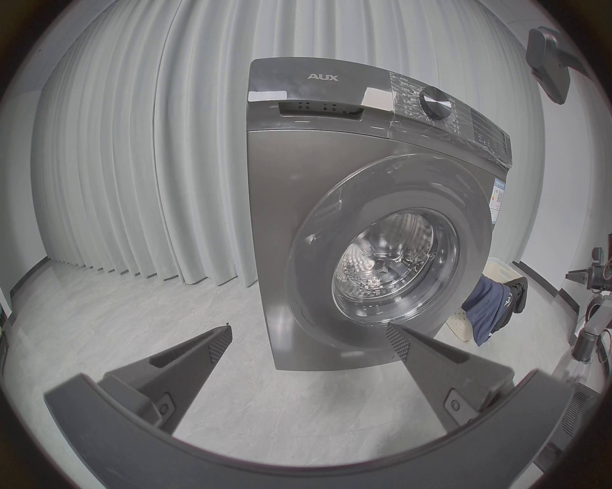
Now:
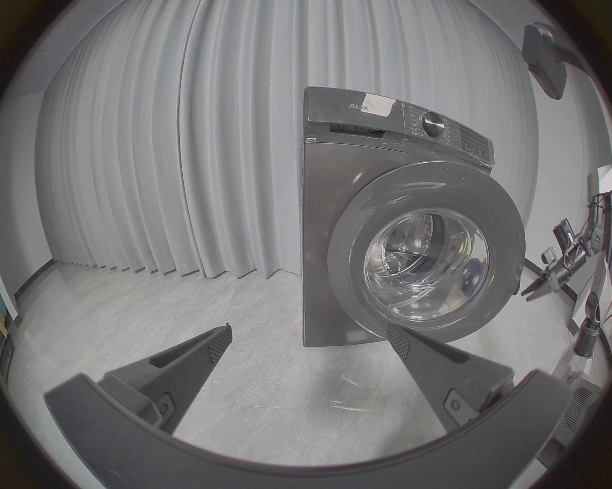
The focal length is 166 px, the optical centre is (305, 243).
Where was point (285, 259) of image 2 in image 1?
hidden
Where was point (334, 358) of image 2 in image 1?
[309, 384]
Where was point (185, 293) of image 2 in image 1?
[163, 299]
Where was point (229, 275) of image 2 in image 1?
[209, 282]
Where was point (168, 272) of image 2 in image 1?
[150, 276]
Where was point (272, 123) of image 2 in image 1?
hidden
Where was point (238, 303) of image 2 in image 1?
[214, 314]
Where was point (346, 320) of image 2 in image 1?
[321, 348]
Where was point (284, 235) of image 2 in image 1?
hidden
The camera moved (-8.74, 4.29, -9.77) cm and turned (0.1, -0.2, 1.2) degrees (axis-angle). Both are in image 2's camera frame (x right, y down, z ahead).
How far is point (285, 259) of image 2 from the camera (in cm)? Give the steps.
In image 1: hidden, so can't triangulate
Depth by eye ≈ 103.2 cm
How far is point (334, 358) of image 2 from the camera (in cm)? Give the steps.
In image 1: (309, 384)
Lens distortion: too large to triangulate
Depth by eye ≈ 57.9 cm
